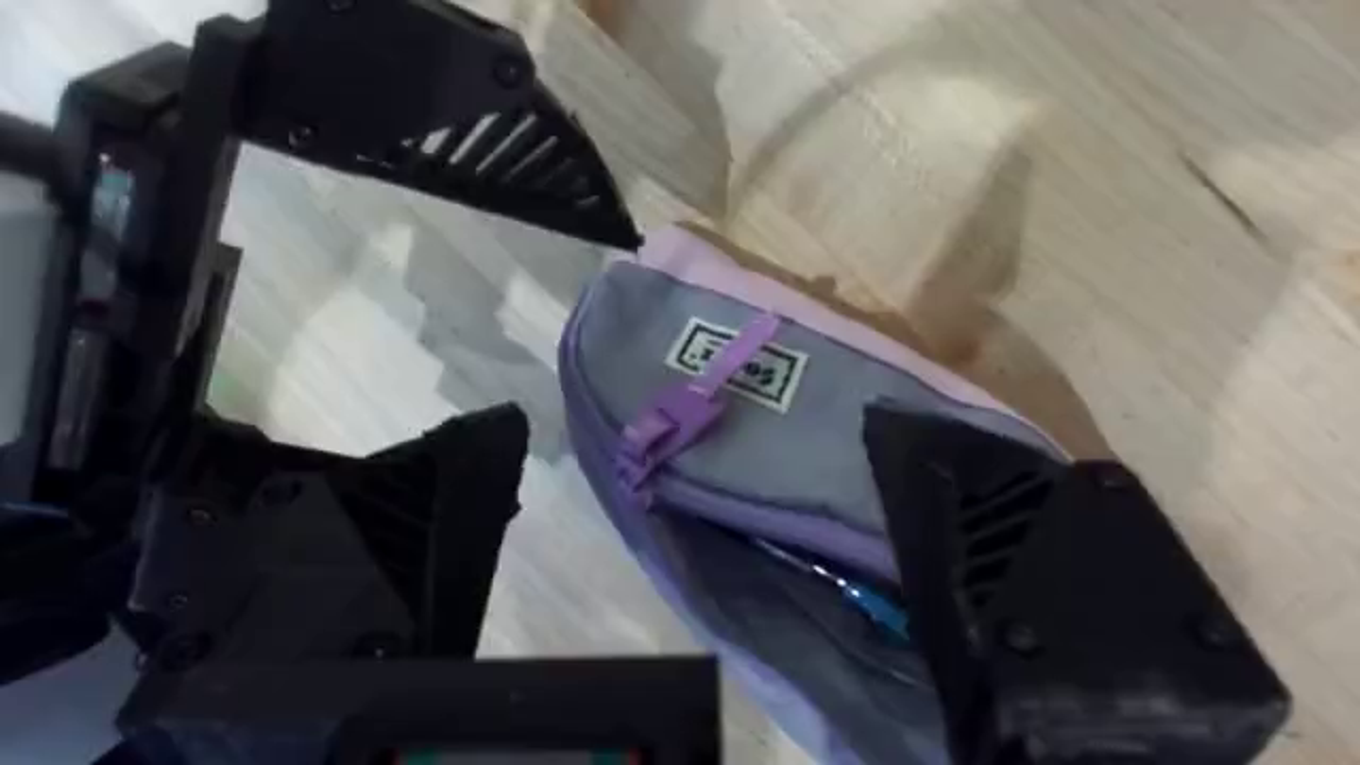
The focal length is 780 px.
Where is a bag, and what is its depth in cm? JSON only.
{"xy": [719, 372], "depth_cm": 22.3}
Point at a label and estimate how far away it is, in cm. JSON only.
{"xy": [768, 379], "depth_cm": 23.0}
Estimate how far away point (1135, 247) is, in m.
0.235
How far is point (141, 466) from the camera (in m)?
0.195
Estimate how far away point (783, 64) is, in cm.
25.4
